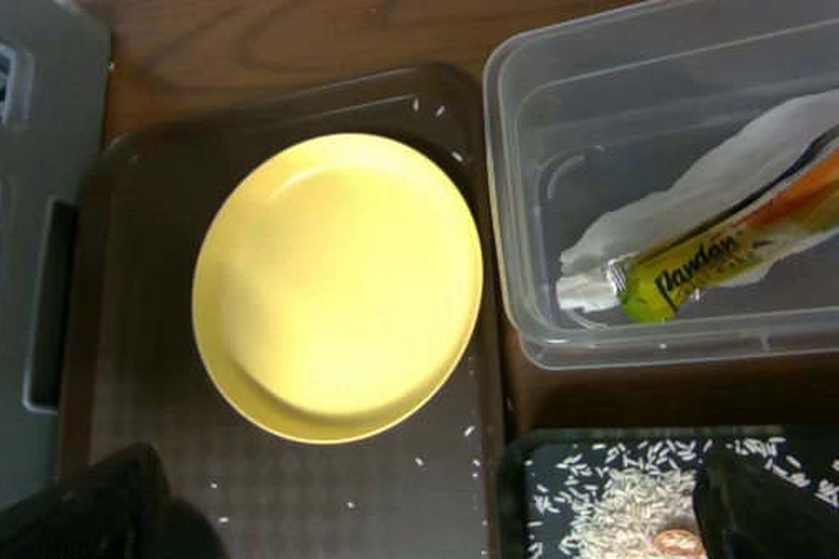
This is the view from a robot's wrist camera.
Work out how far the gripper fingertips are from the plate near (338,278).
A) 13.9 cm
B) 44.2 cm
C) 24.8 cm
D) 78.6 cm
C) 24.8 cm
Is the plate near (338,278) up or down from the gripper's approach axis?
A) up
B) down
B) down
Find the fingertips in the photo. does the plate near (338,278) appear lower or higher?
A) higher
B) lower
A) higher
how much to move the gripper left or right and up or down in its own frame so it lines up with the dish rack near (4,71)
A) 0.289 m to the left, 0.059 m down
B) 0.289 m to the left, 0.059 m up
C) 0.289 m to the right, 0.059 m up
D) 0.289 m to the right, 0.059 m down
B) 0.289 m to the left, 0.059 m up
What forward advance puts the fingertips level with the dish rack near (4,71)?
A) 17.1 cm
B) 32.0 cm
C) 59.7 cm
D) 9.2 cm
B) 32.0 cm
